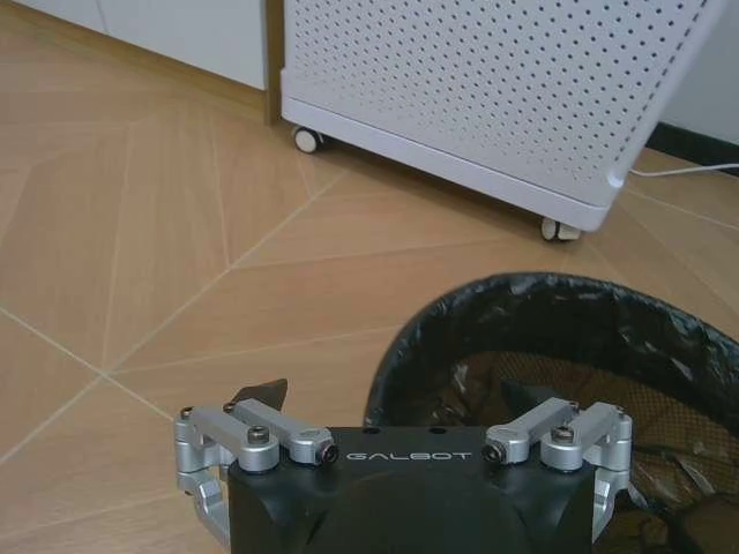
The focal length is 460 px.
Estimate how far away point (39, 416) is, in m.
0.437
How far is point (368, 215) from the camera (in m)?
0.729
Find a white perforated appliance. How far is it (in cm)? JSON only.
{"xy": [524, 100], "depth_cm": 60.1}
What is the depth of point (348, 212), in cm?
72.5
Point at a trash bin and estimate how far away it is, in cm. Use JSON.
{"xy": [586, 339], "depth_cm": 29.3}
